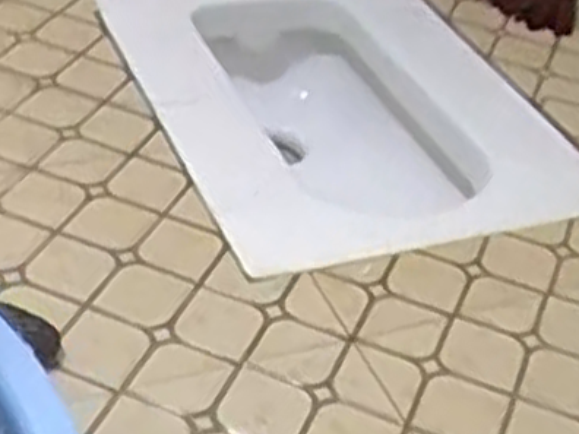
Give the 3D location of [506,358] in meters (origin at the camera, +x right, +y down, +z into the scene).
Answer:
(0.187, 0.122, 0.884)

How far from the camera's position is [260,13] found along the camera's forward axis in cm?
144.3

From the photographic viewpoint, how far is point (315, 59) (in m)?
1.38

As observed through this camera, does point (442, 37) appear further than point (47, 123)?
Yes

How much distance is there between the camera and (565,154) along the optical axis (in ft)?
3.76

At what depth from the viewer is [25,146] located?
1028mm

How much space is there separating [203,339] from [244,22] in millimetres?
714

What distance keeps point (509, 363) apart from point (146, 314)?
1.024 feet

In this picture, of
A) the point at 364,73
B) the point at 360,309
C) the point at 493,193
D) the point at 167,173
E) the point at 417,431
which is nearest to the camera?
the point at 417,431

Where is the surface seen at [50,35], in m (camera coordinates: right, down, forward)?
(-0.270, -0.205, 1.176)

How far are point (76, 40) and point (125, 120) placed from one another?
0.530 ft

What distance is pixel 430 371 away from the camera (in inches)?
33.62

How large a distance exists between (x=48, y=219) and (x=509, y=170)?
497 millimetres

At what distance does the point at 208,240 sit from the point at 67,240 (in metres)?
0.13

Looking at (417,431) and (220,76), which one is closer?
(417,431)

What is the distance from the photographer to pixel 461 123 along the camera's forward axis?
1.17 metres

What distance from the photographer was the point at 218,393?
0.81m

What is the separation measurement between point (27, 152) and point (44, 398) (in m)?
0.74

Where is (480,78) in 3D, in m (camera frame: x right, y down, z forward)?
(0.221, -0.161, 1.205)

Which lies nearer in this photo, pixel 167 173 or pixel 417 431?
pixel 417 431

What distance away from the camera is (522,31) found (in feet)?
4.13

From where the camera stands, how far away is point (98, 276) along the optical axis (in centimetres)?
90.7

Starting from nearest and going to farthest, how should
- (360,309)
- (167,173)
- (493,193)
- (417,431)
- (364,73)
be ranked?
(417,431) → (360,309) → (167,173) → (493,193) → (364,73)
